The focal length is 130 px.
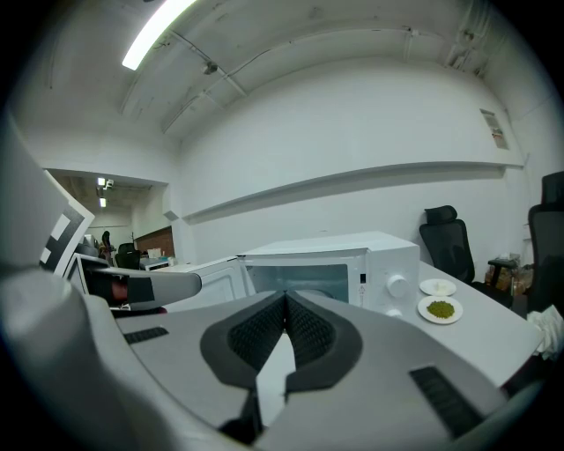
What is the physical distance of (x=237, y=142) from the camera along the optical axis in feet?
4.967

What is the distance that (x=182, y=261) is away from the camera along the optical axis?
1931 mm

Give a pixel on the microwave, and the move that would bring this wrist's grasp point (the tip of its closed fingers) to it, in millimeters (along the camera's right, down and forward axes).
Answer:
(352, 263), offset (165, 35, 175)

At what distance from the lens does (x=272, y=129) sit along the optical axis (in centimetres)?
134.0

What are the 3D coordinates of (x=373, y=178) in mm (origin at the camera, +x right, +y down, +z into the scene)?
(866, -463, 1121)

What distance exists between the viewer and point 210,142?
5.597 ft

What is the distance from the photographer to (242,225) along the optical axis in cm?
166.5

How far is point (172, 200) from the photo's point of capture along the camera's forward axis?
6.364 feet

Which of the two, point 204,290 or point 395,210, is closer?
point 204,290

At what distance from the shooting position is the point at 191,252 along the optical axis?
2044 millimetres

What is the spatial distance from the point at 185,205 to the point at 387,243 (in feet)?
8.514

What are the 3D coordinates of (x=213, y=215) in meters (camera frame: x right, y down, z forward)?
(-1.056, -0.154, 1.845)

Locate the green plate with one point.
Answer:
(441, 308)

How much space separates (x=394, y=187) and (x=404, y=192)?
0.113m

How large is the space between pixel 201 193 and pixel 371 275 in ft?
7.154

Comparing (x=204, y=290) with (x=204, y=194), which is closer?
(x=204, y=290)

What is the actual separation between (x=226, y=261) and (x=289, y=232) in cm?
112.0

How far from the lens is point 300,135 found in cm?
123.9

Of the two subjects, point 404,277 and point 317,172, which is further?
point 317,172
